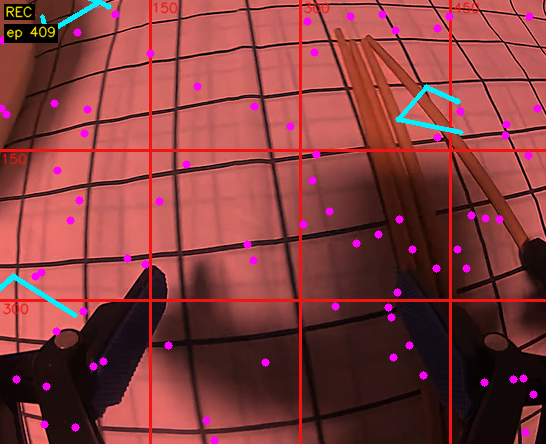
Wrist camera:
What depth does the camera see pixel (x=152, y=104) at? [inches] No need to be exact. 7 inches
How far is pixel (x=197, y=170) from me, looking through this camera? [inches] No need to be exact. 6 inches
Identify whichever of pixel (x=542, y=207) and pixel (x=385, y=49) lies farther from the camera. Pixel (x=385, y=49)
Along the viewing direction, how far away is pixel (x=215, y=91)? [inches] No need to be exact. 7 inches
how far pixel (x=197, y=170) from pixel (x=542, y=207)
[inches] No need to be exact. 7 inches
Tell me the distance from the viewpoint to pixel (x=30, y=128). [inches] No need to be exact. 7 inches
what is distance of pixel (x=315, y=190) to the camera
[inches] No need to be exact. 6 inches
